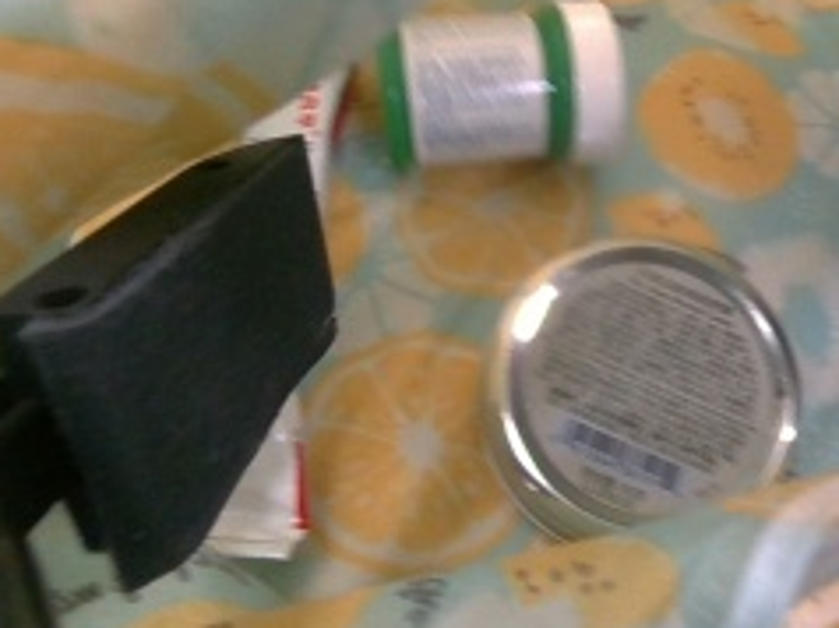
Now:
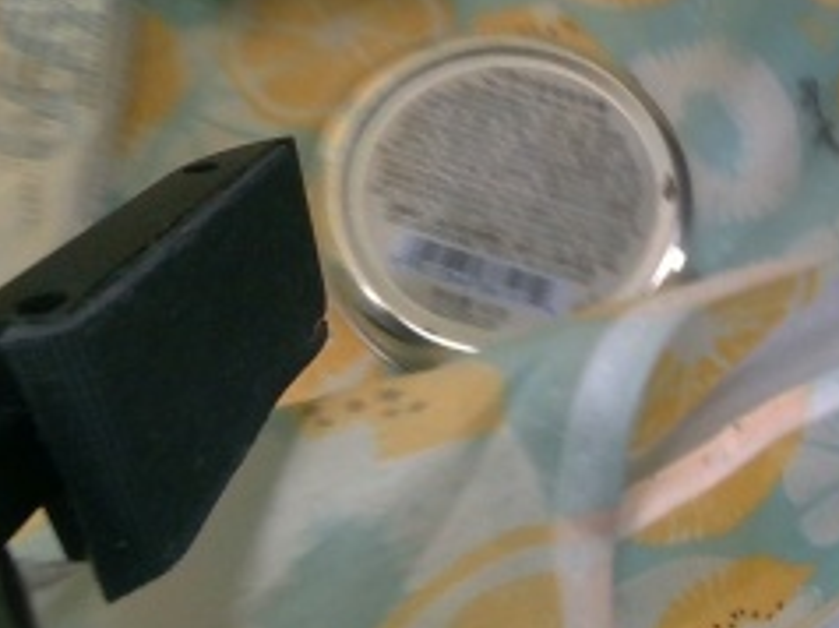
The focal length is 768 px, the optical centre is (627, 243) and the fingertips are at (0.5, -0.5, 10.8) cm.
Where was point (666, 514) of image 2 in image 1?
out of view
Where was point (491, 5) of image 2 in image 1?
[627, 191]
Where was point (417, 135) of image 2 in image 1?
[574, 326]
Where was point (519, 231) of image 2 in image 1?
[656, 420]
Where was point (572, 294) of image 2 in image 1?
[697, 481]
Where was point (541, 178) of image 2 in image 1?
[675, 372]
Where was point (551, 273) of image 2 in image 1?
[680, 460]
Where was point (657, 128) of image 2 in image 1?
[770, 328]
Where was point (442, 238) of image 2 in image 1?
[592, 421]
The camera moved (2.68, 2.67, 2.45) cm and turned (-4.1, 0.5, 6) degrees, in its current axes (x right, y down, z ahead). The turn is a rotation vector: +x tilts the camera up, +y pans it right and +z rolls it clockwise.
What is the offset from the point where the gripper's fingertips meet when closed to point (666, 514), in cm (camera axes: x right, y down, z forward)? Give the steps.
In image 1: out of view, so can't triangulate
Depth ≈ 14.4 cm
Right of the camera = (x − centre x) × depth ÷ focal length = (666 − 627) × 14.4 ÷ 768 = 0.7 cm
Down from the camera = (y − centre y) × depth ÷ focal length = (514 − 243) × 14.4 ÷ 768 = 5.1 cm
From the fingertips = (right, down, depth) − fingertips = (0.7, 5.1, 14.4) − (0.5, -0.5, 10.8) = (0.2, 5.6, 3.6) cm
Would the fingertips close on that exact spot? no
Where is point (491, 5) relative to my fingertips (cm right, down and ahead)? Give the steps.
In image 1: (627, 191)
Lens distortion: small
With the camera's turn undone = (627, 191) rotated by (4.1, -0.5, -6) degrees = (612, 136)
Shift in y = 136 − 5 = 131 px
Pixels from centre = 136 − 243 = -107 px
Depth = (focal length × move down − pixels from centre × move ahead) ÷ shift = (768 × 2.67 − (-107) × 2.45) ÷ 131 = (2050.56 − (-262.15)) ÷ 131 = 2312.71 ÷ 131 = 17.7 cm
Right of the camera = (x − centre x) × depth ÷ focal length = (491 − 627) × 17.7 ÷ 768 = -3.1 cm
Down from the camera = (y − centre y) × depth ÷ focal length = (5 − 243) × 17.7 ÷ 768 = -5.5 cm
From the fingertips = (right, down, depth) − fingertips = (-3.1, -5.5, 17.7) − (0.5, -0.5, 10.8) = (-3.6, -5.0, 6.9) cm
Would the fingertips close on that exact spot? no
